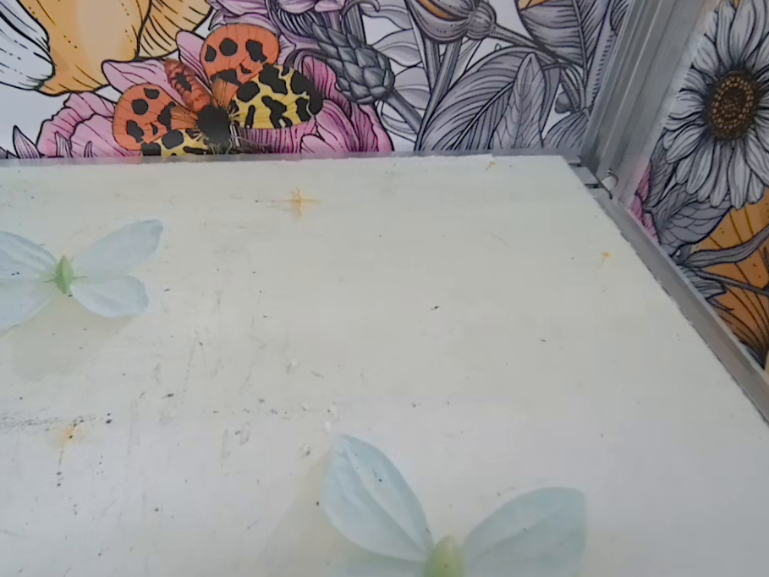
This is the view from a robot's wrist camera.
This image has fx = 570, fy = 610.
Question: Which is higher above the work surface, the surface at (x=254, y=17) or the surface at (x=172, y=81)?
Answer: surface at (x=254, y=17)

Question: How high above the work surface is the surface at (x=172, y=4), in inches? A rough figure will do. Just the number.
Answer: 3

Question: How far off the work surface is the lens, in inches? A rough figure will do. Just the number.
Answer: 8

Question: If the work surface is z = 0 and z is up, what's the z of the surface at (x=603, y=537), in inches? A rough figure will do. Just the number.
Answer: 0

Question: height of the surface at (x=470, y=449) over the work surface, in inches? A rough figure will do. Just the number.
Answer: 0

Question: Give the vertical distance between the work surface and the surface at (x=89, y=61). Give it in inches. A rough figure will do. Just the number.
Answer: 2

